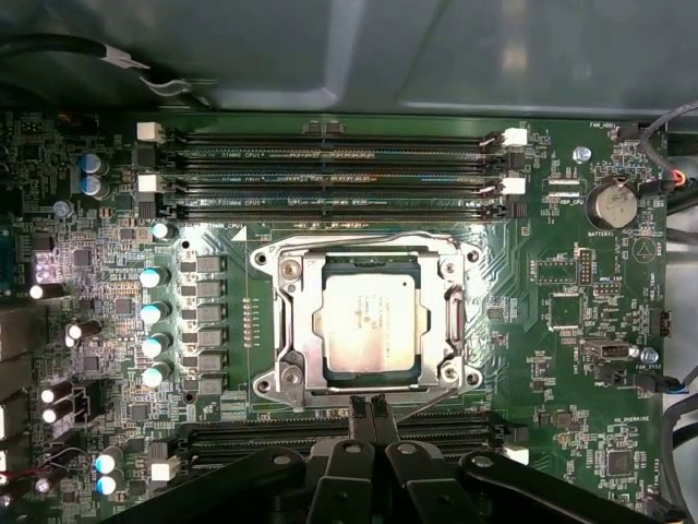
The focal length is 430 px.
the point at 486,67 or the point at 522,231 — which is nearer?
the point at 486,67

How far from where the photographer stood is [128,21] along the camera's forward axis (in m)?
0.12

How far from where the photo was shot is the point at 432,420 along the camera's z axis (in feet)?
0.64

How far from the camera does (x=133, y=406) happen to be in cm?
18.7

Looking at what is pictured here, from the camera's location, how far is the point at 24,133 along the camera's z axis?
0.593 feet

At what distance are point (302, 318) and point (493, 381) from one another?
0.09 m

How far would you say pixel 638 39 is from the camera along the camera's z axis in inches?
5.17

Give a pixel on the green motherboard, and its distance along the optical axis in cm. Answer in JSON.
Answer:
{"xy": [567, 361], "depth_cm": 20.4}

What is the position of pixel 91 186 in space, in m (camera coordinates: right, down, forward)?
(-0.105, -0.034, 0.175)

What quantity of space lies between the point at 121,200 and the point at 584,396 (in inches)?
9.06

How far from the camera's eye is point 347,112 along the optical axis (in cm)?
19.2

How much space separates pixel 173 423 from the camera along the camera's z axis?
0.624 feet

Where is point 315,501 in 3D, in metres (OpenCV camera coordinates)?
(-0.006, 0.045, 0.084)

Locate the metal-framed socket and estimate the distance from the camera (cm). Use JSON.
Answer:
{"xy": [286, 317], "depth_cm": 18.7}

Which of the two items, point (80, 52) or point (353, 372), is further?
point (353, 372)

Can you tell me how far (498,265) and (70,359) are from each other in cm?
19.5

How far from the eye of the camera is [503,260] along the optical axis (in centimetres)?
20.0

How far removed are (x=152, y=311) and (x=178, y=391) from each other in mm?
38

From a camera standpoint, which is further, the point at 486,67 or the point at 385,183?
the point at 385,183
